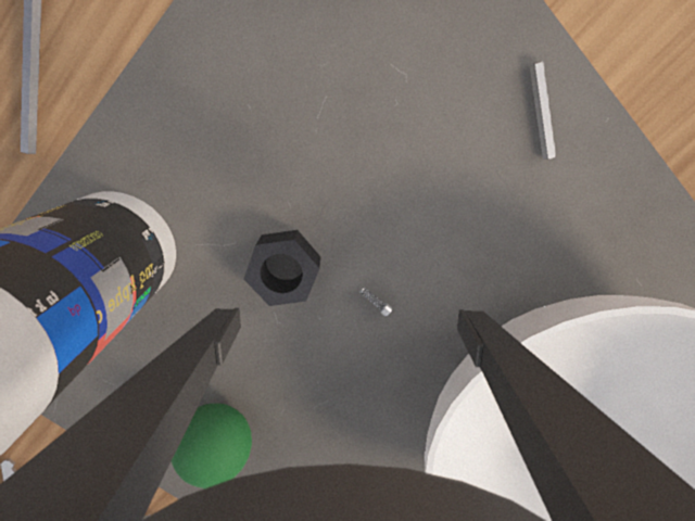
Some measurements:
### Compute the norm of the vector from the surface at [243, 323] to the bolt @ [377, 302]. Answer in centimetres. A rough figure will do. Say it as you would aloud.
seven centimetres

### How much distance separates the camera from the bowl @ [598, 364]? Answer in centimetres. A rough figure will do. Say it as you would aloud.
twenty-four centimetres

### Say how far the ball @ [213, 446] is from the nut @ [277, 286]. Answer in centimetres. A rough figure will do. Say it as you would aloud.
nine centimetres

### Estimate depth: the bolt @ [377, 302]. Answer in centimetres. A rough figure will do. Say it as you would aloud.
twenty-three centimetres

### Can you tell how far the surface at [683, 449] is from the camera? Answer in centimetres. A rough figure will do. Say it as you would aloud.
twenty-three centimetres

### Work out how far the surface at [530, 249] is from the bowl @ [598, 364]. Answer in centimetres. A rough figure will do. Say it as you would aloud.
eight centimetres

### Please report the distance between the lens and the ball @ [213, 446]. Answer in centimetres. A rough figure will do. Say it as you would aloud.
twenty-two centimetres

### Along the viewing direction, how far away is the nut @ [277, 286]? Answer in centimetres. A rough figure will do. Say it as you would aloud.
twenty-two centimetres

